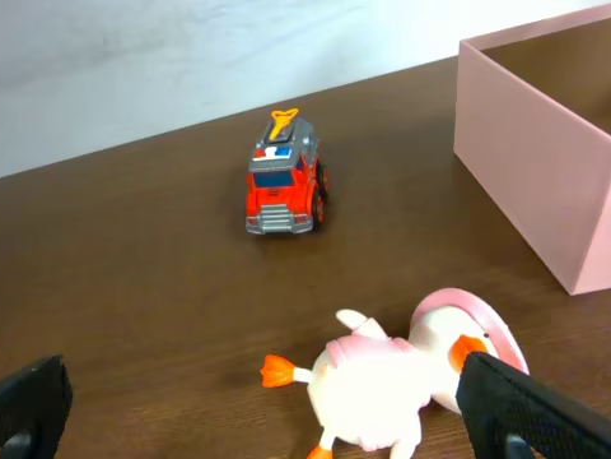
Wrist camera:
Input: Let me know how far beyond pixel 293,434 pixel 274,256 sits along the viewing direction. Answer in cm. A rough figure will do.
Output: Approximately 11 centimeters.
Input: Please determine whether pixel 15,38 is closer to the camera than pixel 311,284. True or false?
Output: False.
Input: What's the distance from my viewpoint to pixel 405,307 (cm)? A rough figure will do.
Output: Approximately 28 centimeters.
Input: Out of pixel 108,203 and pixel 113,439, which one is the farther away?
Output: Pixel 108,203.
